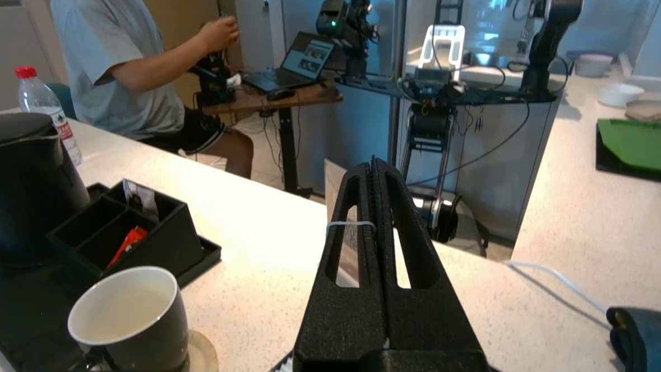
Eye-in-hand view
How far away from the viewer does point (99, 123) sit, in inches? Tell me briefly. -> Measured from the camera, point (99, 123) is 48.1 in away.
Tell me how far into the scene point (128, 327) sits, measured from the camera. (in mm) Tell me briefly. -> The range from the camera to point (128, 327) is 343 mm.
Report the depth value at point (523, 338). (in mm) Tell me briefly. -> Point (523, 338) appears at a camera distance of 382 mm.
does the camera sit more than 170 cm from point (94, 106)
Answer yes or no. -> No.
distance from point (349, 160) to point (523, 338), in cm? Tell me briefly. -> The distance of point (349, 160) from point (523, 338) is about 144.3 cm.
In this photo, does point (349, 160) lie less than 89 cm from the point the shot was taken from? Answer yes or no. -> No.
